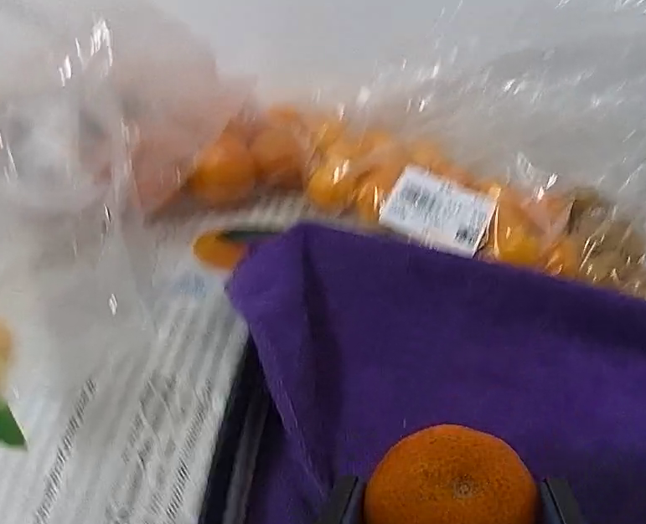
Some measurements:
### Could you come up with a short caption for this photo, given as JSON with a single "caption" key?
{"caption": "An orange citrus fruit at the gripper, over a purple cloth with bagged fruit behind"}

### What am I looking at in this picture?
A close view of an orange citrus fruit between dark gripper fingers over a purple cloth, with printed paper and clear plastic bags of orange fruit behind it.

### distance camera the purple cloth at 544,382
21.2 centimetres

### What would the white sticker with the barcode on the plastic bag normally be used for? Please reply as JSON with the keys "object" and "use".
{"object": "white barcode sticker", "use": "identifying a product so it can be scanned, for example at a checkout"}

